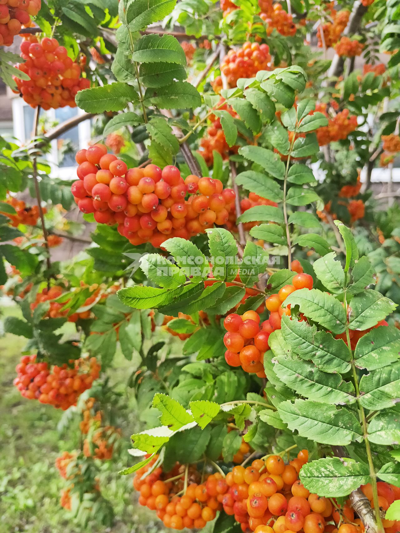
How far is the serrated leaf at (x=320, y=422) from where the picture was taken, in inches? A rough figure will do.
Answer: About 9 in.
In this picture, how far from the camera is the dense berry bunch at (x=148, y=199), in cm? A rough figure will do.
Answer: About 29 cm.
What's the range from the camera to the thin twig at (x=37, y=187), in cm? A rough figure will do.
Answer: About 49 cm.
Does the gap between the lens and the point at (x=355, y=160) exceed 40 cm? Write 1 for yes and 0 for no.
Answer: 1
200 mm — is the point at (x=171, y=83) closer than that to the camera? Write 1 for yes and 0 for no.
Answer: 0
